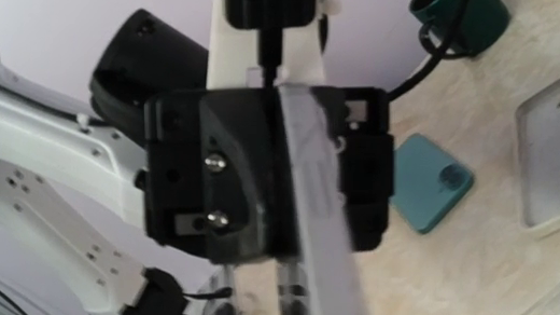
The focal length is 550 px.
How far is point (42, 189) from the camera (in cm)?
47.4
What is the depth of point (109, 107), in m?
0.292
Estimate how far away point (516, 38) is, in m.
0.555
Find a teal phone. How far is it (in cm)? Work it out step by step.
Location: (432, 180)
Edge pixels: (397, 209), (447, 153)
Apparent size = sqrt((447 - 397)^2 + (209 - 153)^2) = 75 px
Actual size ≈ 7.2 cm
Distance = focal length * actual size / apparent size = 550 * 7.2 / 75 = 52.8 cm
